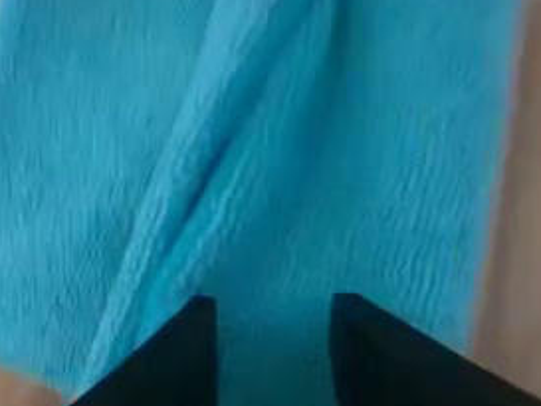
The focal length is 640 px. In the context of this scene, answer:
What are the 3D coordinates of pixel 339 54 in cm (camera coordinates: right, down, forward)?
(1.3, -2.9, 13.0)

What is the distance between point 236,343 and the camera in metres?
0.112

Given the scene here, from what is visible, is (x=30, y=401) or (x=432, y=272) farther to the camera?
(x=30, y=401)

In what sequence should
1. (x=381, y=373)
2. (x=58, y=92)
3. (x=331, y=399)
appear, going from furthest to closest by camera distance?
(x=58, y=92)
(x=331, y=399)
(x=381, y=373)

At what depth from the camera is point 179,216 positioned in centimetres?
11.6

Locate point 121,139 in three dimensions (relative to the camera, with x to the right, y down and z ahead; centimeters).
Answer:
(-3.1, -1.3, 13.3)

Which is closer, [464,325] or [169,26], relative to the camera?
[464,325]

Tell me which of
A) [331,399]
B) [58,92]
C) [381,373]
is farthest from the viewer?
[58,92]

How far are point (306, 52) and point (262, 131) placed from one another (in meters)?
0.019

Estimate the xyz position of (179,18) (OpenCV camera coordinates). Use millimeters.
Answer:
(-20, -41, 141)

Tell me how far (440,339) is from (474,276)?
0.013m

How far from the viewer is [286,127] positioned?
0.121m

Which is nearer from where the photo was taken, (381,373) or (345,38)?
(381,373)

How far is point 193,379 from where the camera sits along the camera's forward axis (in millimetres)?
75

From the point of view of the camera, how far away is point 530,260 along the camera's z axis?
0.129 m

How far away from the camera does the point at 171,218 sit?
11.5cm

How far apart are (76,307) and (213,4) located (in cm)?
7.1

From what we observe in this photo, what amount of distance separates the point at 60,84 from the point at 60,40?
0.036ft

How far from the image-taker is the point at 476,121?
12.3 centimetres

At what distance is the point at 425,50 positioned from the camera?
0.128 m

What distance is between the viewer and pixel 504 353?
12.6 cm

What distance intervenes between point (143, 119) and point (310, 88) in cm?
3.6
